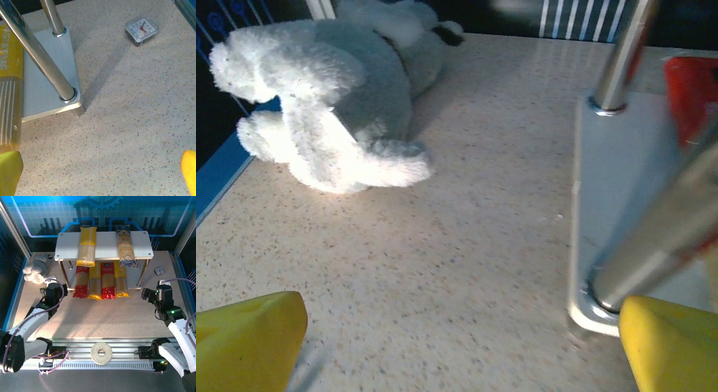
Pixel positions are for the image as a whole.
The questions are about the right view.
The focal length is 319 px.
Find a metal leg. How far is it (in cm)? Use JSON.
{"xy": [616, 57], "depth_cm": 24.9}
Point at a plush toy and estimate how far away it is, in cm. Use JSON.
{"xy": [335, 106], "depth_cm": 22.3}
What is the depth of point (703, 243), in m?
0.108
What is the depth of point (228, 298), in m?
0.249
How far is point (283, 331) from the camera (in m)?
0.084
